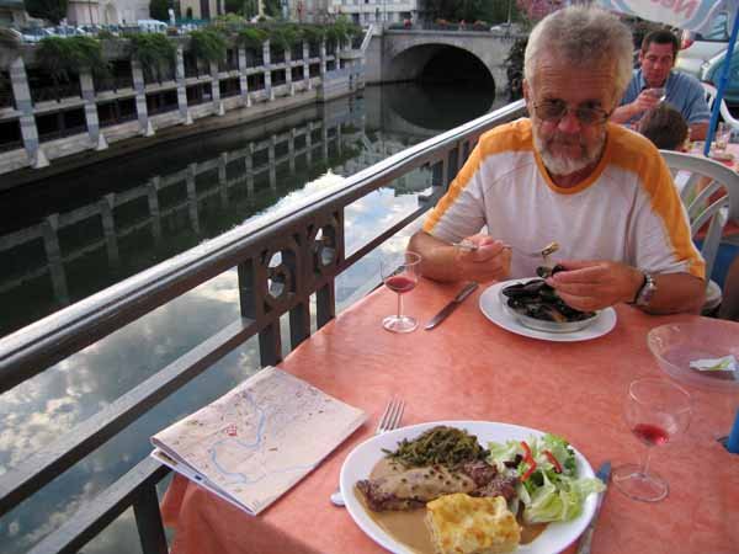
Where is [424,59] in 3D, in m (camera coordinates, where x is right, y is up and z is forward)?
(3.35, 13.27, 36.75)

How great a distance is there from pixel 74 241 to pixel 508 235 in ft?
52.0

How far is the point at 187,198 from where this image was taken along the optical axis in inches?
717

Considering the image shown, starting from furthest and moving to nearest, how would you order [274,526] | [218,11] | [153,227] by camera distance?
1. [218,11]
2. [153,227]
3. [274,526]

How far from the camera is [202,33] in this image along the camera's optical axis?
23.7 metres

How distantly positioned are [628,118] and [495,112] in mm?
1152

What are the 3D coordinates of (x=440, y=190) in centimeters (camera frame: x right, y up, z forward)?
(29, 35, 246)

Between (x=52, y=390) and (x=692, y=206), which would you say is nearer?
(x=692, y=206)

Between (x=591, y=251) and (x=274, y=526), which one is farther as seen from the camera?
(x=591, y=251)

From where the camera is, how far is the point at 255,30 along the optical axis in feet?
86.7

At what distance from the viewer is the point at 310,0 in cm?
4803

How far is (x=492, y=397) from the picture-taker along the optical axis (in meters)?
1.09

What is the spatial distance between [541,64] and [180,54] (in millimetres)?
23417

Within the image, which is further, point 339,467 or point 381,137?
point 381,137

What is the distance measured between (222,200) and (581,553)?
61.0 ft

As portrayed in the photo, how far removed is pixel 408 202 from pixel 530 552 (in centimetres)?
1653

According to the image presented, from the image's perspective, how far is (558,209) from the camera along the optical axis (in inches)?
61.6

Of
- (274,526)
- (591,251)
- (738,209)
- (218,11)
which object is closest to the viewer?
(274,526)

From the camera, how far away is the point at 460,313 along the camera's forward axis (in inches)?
55.4

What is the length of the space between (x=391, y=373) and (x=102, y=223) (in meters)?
16.8

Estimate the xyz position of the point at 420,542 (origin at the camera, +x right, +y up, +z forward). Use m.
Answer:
(0.07, -0.34, 0.77)

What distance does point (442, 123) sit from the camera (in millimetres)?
27219

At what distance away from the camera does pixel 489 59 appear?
31.1 metres
